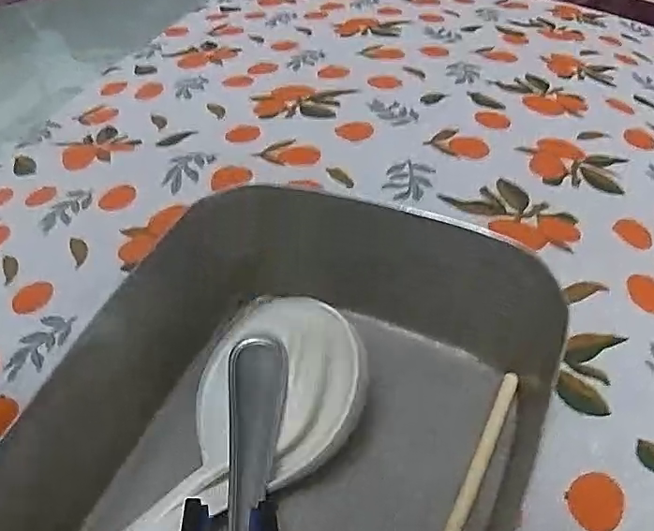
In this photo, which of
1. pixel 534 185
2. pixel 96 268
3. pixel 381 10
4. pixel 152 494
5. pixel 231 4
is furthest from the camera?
pixel 231 4

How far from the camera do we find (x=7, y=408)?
0.20m

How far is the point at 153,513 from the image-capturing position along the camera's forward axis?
14.7cm

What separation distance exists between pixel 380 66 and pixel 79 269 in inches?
9.65

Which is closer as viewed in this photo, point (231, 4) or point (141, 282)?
point (141, 282)

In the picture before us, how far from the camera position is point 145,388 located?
0.18 m

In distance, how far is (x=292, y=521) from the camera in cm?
15.8

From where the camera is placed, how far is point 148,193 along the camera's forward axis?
289mm

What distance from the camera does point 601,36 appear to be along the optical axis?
1.435 ft

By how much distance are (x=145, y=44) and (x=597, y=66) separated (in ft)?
1.20

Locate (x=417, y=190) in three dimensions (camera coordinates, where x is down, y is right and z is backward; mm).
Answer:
(-37, 44, -275)

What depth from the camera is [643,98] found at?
0.35 m

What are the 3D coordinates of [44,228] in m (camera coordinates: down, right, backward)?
(-0.024, -0.146, -0.278)

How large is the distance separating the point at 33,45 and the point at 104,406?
534mm

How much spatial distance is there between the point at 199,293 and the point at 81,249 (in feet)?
0.33

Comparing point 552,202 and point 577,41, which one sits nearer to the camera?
point 552,202

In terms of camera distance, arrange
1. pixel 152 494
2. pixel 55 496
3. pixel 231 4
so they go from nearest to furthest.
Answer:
pixel 55 496 < pixel 152 494 < pixel 231 4

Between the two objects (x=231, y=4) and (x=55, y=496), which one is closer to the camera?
(x=55, y=496)

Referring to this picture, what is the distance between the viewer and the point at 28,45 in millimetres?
542

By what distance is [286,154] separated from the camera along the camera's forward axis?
0.996 ft

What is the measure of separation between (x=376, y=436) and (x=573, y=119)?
0.822ft

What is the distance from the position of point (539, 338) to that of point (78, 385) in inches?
5.33

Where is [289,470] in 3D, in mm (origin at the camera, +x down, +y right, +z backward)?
(59, -10, -160)
